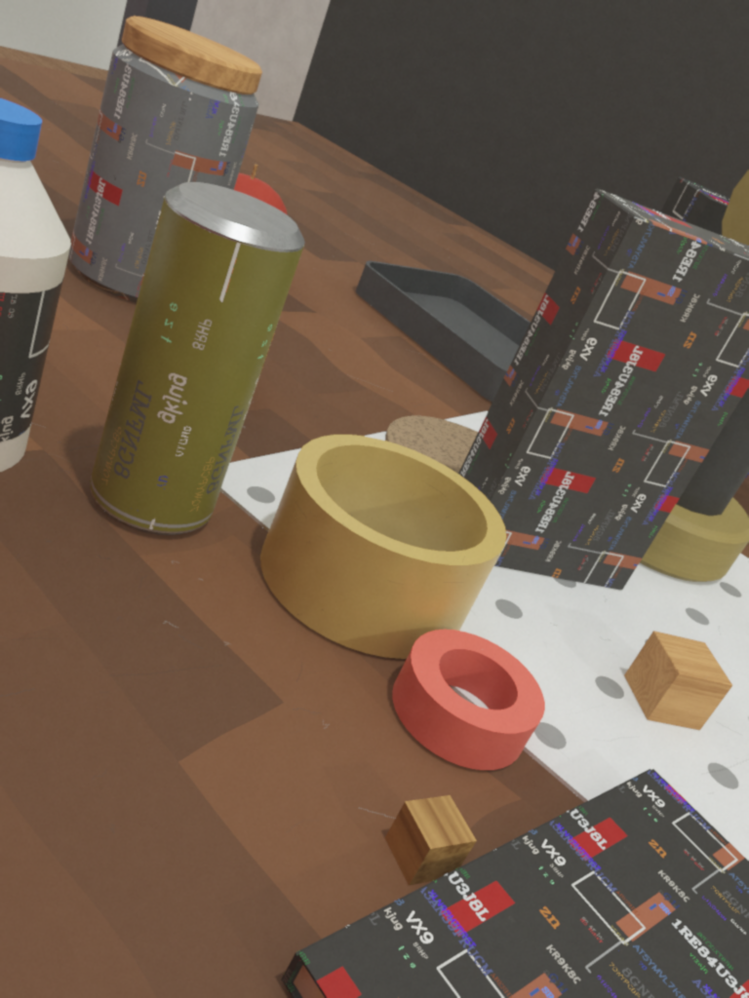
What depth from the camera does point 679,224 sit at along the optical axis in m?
0.410

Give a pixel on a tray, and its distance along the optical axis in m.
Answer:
[455,311], 0.819 m

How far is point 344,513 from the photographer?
0.358m

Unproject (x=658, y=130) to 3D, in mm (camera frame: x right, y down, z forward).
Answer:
(315, -410, 1042)

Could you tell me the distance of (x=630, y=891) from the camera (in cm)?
29.6

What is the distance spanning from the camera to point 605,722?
39.0 centimetres

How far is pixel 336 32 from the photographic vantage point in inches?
51.31

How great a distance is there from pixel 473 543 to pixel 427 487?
3.7 centimetres

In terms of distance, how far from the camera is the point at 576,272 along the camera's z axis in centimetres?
41.2

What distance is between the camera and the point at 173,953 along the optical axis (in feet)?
0.787

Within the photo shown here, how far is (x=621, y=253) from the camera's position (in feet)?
1.269

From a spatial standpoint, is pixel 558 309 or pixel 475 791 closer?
pixel 475 791

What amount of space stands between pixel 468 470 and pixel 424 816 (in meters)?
0.217

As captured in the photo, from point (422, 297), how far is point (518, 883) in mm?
608

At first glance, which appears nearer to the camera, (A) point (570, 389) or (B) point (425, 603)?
(B) point (425, 603)

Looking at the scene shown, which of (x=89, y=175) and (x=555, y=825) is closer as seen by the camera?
(x=555, y=825)

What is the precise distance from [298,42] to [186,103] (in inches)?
180.88

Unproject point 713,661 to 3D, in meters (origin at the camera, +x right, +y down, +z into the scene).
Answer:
(0.148, 0.071, 0.409)
